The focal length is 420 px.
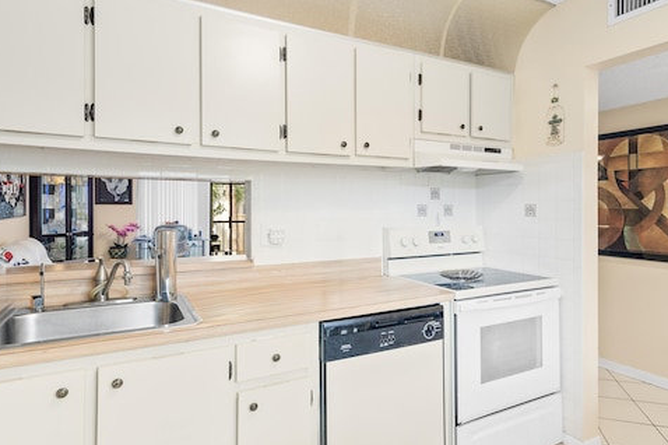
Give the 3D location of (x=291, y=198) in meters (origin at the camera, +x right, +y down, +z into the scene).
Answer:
(-0.24, -0.14, 2.41)

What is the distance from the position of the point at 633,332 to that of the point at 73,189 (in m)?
4.08

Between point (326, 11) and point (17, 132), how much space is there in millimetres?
1461

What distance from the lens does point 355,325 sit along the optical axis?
1845 mm

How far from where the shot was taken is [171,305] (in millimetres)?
1929

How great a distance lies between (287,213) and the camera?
240cm

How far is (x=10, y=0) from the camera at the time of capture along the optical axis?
1567mm

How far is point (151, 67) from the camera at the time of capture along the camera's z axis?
1788 mm

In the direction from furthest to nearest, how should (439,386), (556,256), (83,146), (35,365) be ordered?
1. (556,256)
2. (439,386)
3. (83,146)
4. (35,365)

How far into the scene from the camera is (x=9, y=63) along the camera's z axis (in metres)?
1.58

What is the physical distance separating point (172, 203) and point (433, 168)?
1477 millimetres

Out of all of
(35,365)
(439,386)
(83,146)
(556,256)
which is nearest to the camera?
(35,365)

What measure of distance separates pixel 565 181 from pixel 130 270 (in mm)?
2389

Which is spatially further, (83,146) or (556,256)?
(556,256)

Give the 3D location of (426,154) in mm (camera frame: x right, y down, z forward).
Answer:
(545, -398, 2394)

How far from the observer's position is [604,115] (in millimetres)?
3543

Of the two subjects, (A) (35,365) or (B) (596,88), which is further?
(B) (596,88)

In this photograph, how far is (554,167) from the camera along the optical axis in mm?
2469

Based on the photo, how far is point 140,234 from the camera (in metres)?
2.14

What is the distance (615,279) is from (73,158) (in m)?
4.02

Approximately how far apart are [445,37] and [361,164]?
0.97 meters

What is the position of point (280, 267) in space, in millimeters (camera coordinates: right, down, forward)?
(-292, 247, 2373)

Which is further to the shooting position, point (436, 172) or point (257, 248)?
point (436, 172)
